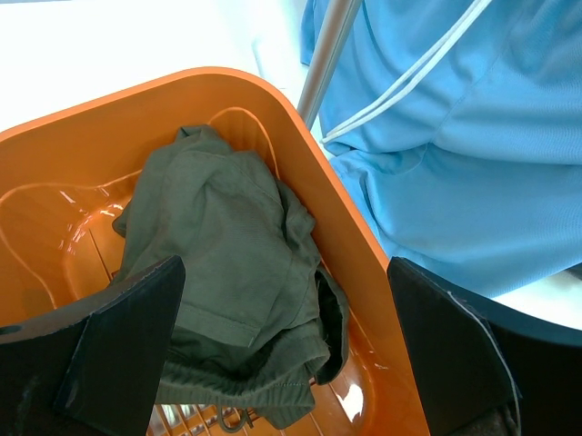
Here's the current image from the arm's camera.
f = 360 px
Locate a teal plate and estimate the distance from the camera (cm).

I don't see any teal plate in this image.

depth of the surface at (409, 281)
Measure in cm.

It's about 12.8cm away.

I want to know how far the dark olive green shorts @ (228, 263) is from the camera. Measure in cm.

27.5cm, roughly.

please estimate depth for the glossy orange basket @ (355, 246)
Measure in cm.

The glossy orange basket @ (355, 246) sits about 28.8cm away.

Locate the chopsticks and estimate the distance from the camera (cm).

I can't tell, because I don't see any chopsticks.

